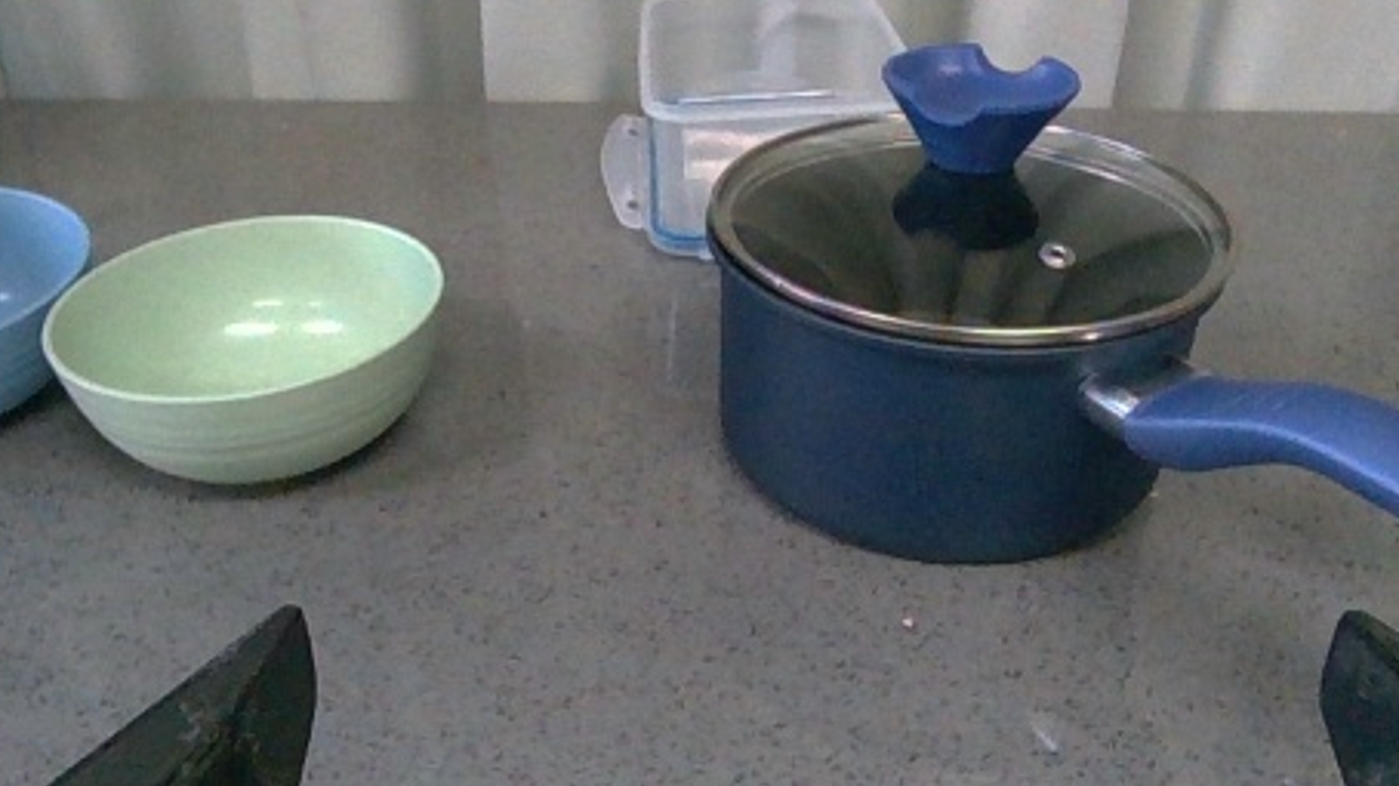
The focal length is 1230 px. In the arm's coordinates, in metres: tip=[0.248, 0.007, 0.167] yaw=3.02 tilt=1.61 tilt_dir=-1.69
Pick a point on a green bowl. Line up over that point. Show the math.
Green bowl: pixel (248, 340)
Going straight down, the gripper lands: below the picture
Gap right in the picture: about -0.193 m
Gap up in the picture: about 0.357 m
Picture right, in the arm's axes = (cos(yaw), sin(yaw)) = (cos(3.02), sin(3.02)) = (-0.993, 0.121)
Picture up, in the arm's axes = (-sin(yaw), cos(yaw)) = (-0.121, -0.993)
Move = gap right * picture right + gap up * picture up = -0.193 * (-0.993, 0.121) + 0.357 * (-0.121, -0.993) = (0.148, -0.378) m
Target = tip + move = (0.248, 0.007) + (0.148, -0.378) = (0.396, -0.371) m
Length of the move = sqrt(0.148^2 + (-0.378)^2) = 0.406 m
Lined up before the move (within 0.02 m)? 0.406 >= 0.02, so no
